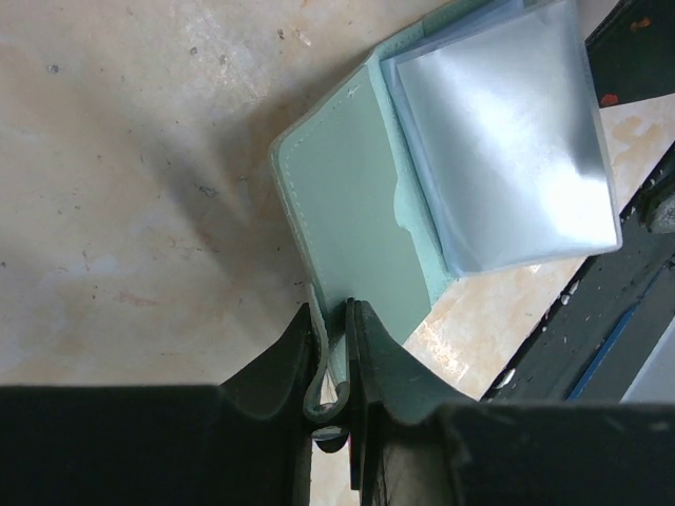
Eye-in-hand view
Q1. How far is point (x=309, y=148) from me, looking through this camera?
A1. 13.1 centimeters

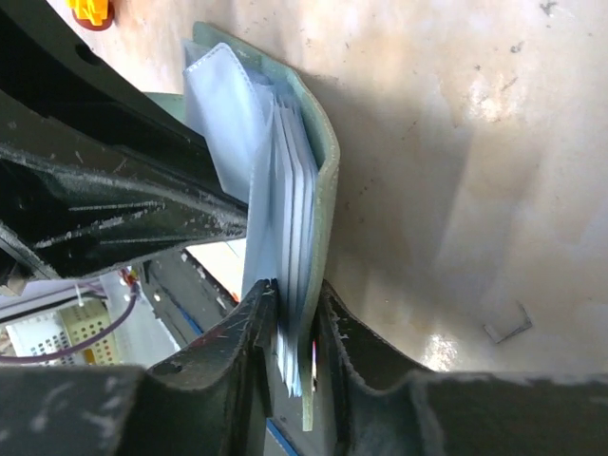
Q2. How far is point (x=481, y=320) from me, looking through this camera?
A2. 11.1 centimeters

